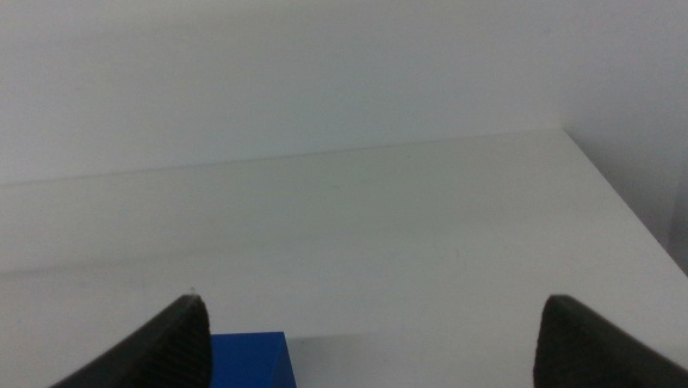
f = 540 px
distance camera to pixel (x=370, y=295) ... 40.5 centimetres.
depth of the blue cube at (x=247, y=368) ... 28.2 centimetres.
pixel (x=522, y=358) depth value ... 33.4 centimetres.
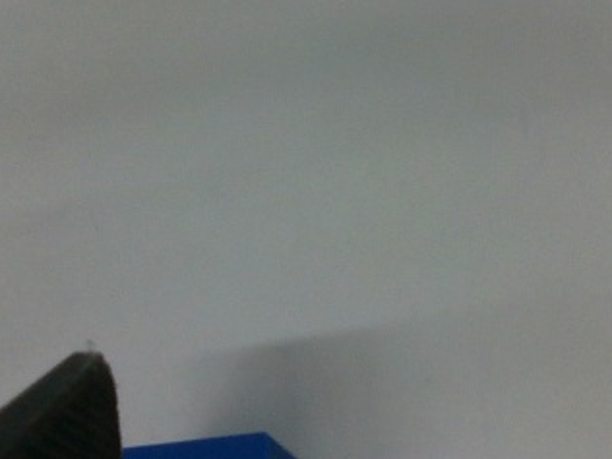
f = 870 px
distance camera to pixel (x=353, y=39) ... 43.1 centimetres.
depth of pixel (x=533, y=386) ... 33.5 centimetres.
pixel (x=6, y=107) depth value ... 45.8 centimetres.
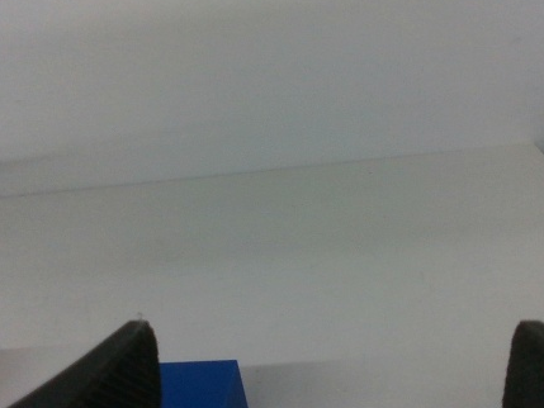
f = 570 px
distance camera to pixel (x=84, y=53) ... 61.1 centimetres.
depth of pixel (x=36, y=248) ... 56.8 centimetres.
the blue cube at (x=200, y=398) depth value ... 28.3 centimetres.
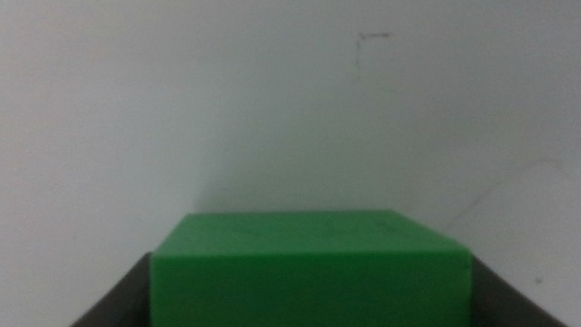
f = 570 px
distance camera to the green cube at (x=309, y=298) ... 9.6 centimetres.
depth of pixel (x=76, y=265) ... 15.1 centimetres.
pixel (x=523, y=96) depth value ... 15.8 centimetres.
